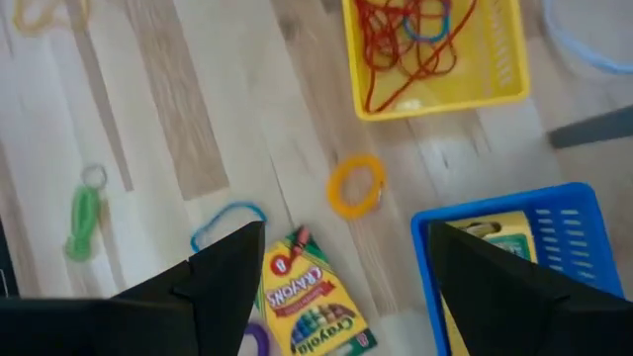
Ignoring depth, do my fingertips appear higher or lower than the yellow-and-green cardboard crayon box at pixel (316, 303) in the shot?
The fingertips are higher in the shot.
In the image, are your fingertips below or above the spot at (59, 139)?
The fingertips appear below the spot at (59, 139) in the image.
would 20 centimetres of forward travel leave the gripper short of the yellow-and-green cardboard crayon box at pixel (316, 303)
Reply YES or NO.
NO
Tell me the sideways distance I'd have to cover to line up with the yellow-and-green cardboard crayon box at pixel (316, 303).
Roughly 1.1 centimetres left for the yellow-and-green cardboard crayon box at pixel (316, 303).
